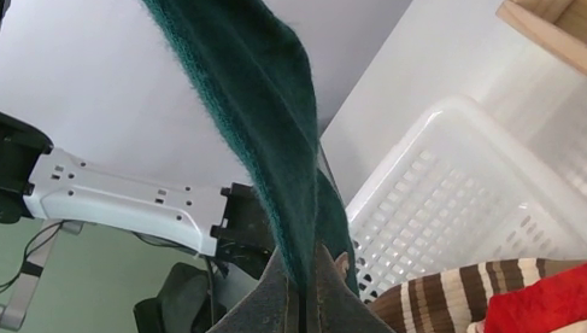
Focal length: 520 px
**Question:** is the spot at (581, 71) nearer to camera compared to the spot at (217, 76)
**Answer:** Nope.

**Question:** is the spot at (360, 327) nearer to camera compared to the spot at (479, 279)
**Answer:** Yep.

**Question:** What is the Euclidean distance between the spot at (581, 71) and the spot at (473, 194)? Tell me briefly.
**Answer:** Somewhere around 11.5 centimetres.

